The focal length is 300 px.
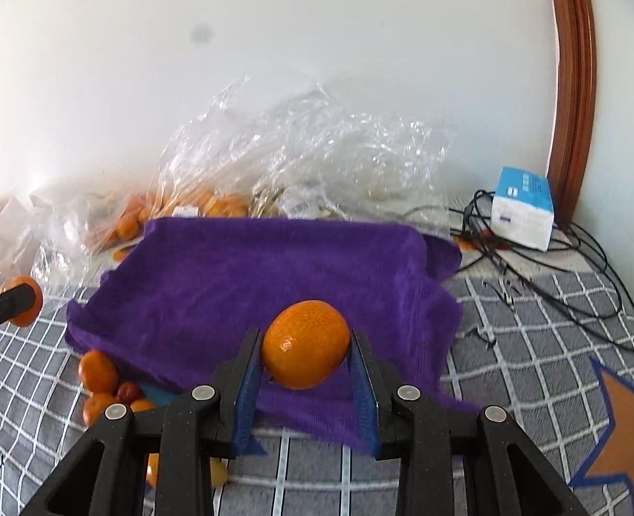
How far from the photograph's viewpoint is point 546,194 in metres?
0.307

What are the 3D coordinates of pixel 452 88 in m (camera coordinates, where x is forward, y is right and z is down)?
(0.360, 0.208, -0.256)

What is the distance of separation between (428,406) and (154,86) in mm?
532

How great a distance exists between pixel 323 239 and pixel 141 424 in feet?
0.919

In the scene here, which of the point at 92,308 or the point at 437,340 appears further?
the point at 92,308

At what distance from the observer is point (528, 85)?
0.331 m

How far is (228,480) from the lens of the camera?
0.153 m

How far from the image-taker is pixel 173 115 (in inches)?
15.87

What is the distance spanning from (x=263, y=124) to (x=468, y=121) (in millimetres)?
316

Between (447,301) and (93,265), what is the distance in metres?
0.463

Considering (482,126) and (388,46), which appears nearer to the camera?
(388,46)

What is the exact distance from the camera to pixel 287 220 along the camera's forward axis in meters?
0.334

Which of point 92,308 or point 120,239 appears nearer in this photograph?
point 92,308

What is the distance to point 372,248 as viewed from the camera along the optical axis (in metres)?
0.312

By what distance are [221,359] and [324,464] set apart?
0.399ft

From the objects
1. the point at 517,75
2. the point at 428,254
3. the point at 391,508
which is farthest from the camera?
the point at 517,75

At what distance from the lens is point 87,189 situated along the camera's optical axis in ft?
1.572

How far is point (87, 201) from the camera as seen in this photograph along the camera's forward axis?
0.378 meters

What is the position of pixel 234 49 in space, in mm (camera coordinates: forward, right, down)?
(343, -119, -309)

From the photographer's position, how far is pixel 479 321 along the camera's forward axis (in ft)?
0.762

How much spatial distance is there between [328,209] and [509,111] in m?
0.355

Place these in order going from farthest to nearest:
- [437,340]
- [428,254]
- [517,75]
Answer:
[517,75] > [428,254] > [437,340]

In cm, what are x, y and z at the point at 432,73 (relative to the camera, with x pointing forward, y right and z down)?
(35.1, 17.4, -27.3)
